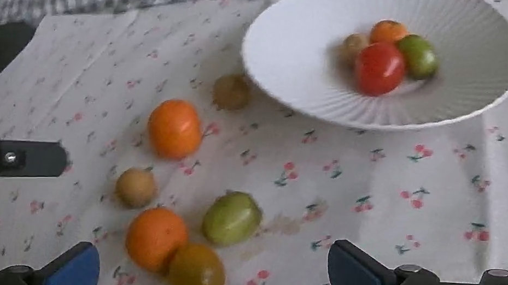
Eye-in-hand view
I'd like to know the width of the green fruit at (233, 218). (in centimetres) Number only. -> 3.4
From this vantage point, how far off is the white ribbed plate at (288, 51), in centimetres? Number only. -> 31.4
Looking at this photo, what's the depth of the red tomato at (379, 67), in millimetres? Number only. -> 263
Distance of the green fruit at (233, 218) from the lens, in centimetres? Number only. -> 22.0
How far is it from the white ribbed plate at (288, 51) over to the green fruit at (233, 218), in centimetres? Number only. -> 15.6
